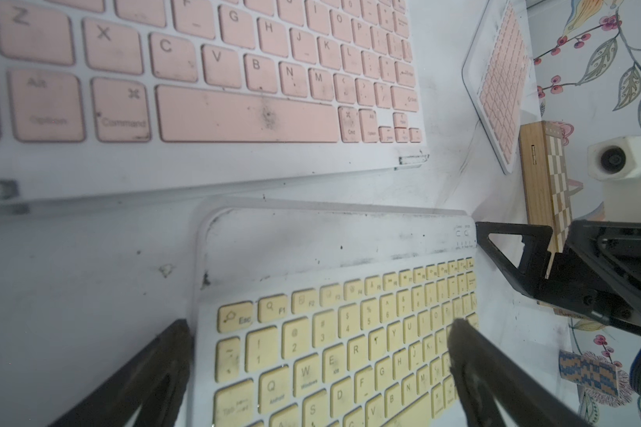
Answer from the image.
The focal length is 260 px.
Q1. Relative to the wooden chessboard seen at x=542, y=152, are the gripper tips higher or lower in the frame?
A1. Lower.

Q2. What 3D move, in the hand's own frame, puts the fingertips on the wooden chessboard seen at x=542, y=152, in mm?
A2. 302 millimetres to the right / 35 millimetres down / 278 millimetres forward.

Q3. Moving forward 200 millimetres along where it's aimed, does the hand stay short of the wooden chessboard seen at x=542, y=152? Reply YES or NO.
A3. YES.

